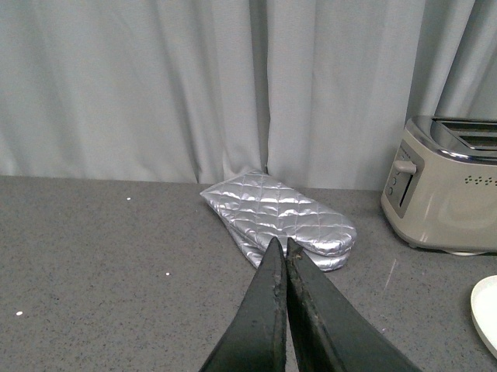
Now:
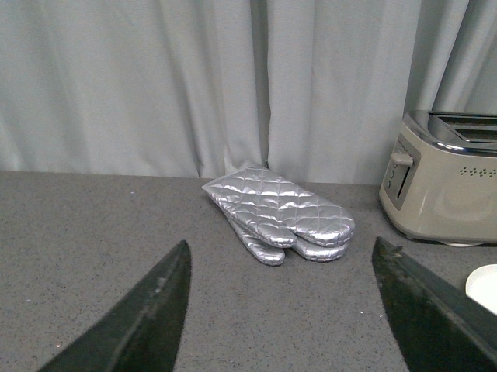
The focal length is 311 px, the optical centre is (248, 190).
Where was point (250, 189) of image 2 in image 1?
[249, 196]
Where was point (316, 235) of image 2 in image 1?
[317, 245]
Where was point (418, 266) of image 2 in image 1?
on the gripper
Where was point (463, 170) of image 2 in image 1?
[468, 178]
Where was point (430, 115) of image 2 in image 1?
[433, 120]
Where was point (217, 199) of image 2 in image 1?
[216, 206]
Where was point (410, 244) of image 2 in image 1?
[413, 253]
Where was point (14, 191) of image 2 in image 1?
[8, 196]
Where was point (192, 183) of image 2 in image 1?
[190, 188]
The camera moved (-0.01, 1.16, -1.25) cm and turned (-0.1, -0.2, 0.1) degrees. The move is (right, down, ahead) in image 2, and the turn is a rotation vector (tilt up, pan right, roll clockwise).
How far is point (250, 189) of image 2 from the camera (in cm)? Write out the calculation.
Match in image 1: (249, 196)
Lens distortion: small
Corrected for the turn = (249, 196) rotated by (0.1, 0.2, -0.1) degrees = (250, 195)
Shift in y = 195 − 189 = 6 px, too small to triangulate
Estimated depth ≈ 59.6 cm
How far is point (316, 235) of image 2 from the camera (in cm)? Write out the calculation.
Match in image 1: (317, 245)
Lens distortion: small
Corrected for the turn = (317, 245) rotated by (0.1, 0.2, -0.1) degrees = (318, 244)
Shift in y = 244 − 235 = 9 px, too small to triangulate
Estimated depth ≈ 47.7 cm
